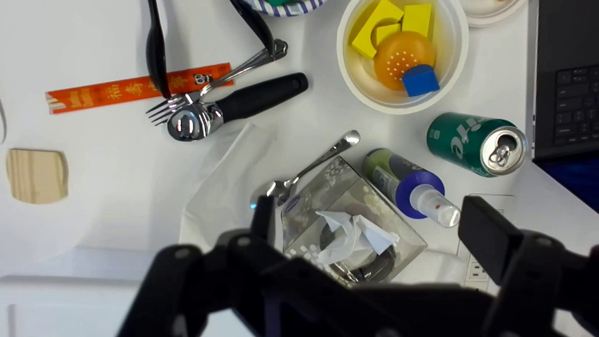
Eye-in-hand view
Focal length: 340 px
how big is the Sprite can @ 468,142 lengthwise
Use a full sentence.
Taking its longest dimension, the Sprite can @ 468,142 measures about 120 mm.
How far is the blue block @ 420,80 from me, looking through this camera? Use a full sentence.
The distance from the camera to the blue block @ 420,80 is 404 mm.
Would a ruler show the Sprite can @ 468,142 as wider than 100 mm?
no
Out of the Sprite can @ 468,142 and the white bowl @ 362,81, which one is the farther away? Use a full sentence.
Of the two, the Sprite can @ 468,142 and the white bowl @ 362,81, the farther is the white bowl.
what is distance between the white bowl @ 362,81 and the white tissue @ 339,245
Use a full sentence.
The white bowl @ 362,81 and the white tissue @ 339,245 are 218 mm apart.
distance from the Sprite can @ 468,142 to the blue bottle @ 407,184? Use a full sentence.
The distance separating the Sprite can @ 468,142 and the blue bottle @ 407,184 is roughly 92 mm.
